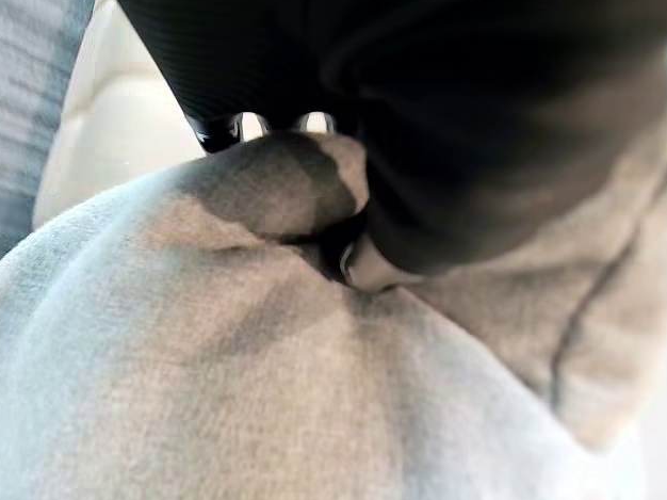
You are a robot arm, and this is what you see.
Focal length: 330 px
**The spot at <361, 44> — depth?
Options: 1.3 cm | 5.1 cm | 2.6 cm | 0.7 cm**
5.1 cm

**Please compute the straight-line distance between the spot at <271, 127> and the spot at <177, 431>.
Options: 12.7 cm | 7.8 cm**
7.8 cm

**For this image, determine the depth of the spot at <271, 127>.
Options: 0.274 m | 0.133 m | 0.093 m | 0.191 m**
0.093 m

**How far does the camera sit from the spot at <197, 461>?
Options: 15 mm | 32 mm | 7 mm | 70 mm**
70 mm

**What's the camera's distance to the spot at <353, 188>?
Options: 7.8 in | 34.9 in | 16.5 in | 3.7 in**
3.7 in

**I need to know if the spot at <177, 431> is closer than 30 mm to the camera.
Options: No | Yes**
No

